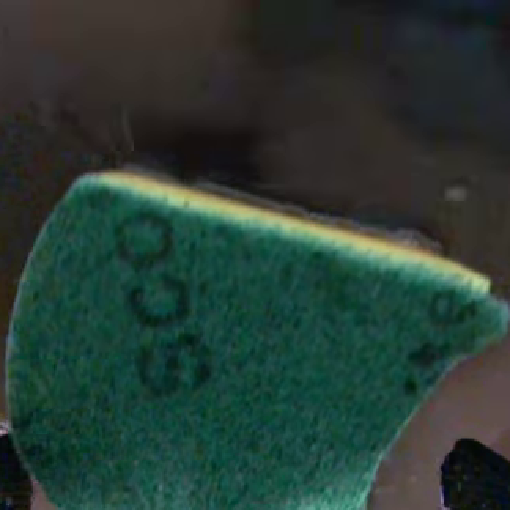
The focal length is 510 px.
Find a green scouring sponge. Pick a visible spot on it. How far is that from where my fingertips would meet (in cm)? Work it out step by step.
Where the fingertips would meet: at (233, 465), depth: about 9.5 cm
Green scouring sponge: at (240, 336), depth: about 7.3 cm
Ahead = object depth - fingertip depth = 7.3 - 9.5 = -2.2 cm
Right of the fingertips: about 0.1 cm
Down from the fingertips: about -2.6 cm
Distance = sqrt(ahead^2 + right^2 + down^2) = sqrt((-2.2)^2 + 0.1^2 + (-2.6)^2) = 3.4 cm
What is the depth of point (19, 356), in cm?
7.8
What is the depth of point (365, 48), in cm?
9.3
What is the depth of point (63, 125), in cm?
9.1
